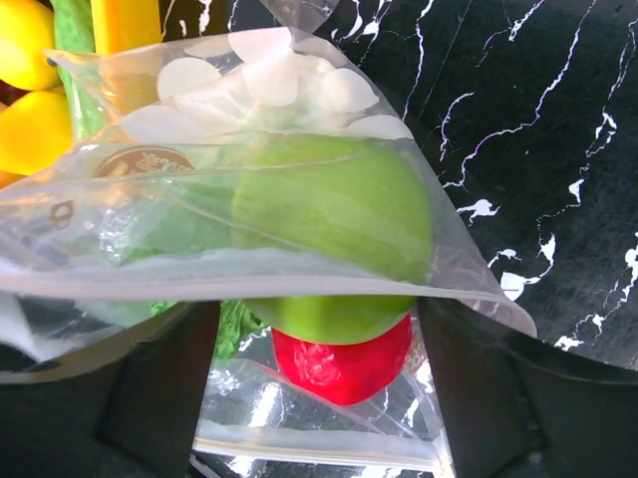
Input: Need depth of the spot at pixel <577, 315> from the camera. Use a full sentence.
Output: Seen from the camera, the spot at pixel <577, 315> lies at a depth of 21.1 cm.
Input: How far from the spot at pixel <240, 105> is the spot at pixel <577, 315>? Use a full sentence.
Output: The spot at pixel <577, 315> and the spot at pixel <240, 105> sit about 20.8 cm from each other.
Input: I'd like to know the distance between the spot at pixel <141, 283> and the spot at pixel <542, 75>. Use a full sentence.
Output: The distance separating the spot at pixel <141, 283> and the spot at pixel <542, 75> is roughly 21.4 cm.
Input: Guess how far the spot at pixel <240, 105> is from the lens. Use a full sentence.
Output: Measured from the camera, the spot at pixel <240, 105> is 18.2 cm away.
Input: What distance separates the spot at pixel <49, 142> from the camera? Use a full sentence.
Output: From the viewpoint of this photo, the spot at pixel <49, 142> is 28.9 cm away.
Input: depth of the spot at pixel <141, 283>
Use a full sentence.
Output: The distance from the camera to the spot at pixel <141, 283> comes out to 10.0 cm.
